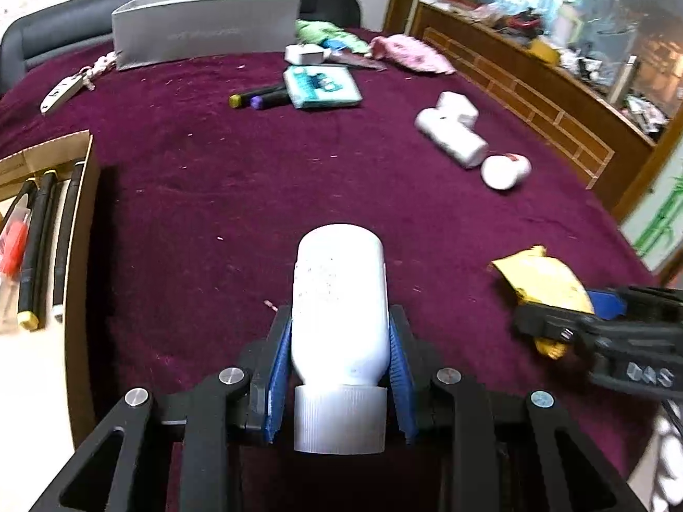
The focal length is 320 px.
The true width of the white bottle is 3.0 centimetres.
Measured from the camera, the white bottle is 9.8 centimetres away.
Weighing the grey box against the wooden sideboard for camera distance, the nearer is the grey box.
